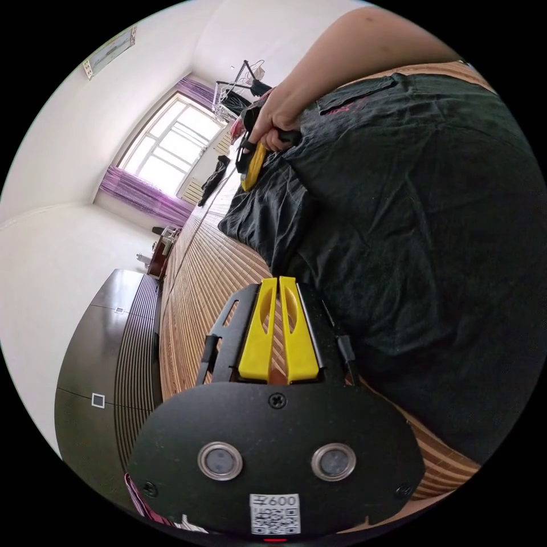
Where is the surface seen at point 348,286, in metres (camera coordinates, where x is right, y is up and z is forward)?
(0.083, -0.008, 0.176)

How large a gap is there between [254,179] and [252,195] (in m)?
0.05

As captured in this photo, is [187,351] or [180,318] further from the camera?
[180,318]

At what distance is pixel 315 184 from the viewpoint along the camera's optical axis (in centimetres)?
26.5

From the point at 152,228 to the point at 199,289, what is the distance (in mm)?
5303

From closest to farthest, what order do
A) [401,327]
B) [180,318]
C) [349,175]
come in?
[401,327], [349,175], [180,318]

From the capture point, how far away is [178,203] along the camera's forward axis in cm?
416.7

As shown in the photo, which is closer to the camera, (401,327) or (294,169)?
(401,327)

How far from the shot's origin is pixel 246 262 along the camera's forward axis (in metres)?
0.35

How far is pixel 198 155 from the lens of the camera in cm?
384.3

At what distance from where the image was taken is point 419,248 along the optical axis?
0.12 meters

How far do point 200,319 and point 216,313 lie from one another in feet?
0.31

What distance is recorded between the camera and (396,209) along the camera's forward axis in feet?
0.49

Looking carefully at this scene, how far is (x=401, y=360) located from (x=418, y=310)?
4.9 cm

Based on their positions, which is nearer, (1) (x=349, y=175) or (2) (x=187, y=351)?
(1) (x=349, y=175)

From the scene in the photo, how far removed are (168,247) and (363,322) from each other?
2888 mm

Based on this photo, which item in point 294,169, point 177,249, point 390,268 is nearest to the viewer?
point 390,268

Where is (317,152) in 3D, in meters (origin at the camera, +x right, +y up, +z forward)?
(0.093, 0.289, 0.295)

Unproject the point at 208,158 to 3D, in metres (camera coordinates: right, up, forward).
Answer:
(-2.186, 3.903, 4.049)

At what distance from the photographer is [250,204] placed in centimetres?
42.4

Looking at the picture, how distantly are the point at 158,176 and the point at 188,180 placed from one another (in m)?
1.04

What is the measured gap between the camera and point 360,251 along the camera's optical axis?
0.569 feet

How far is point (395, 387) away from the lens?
10.3 cm
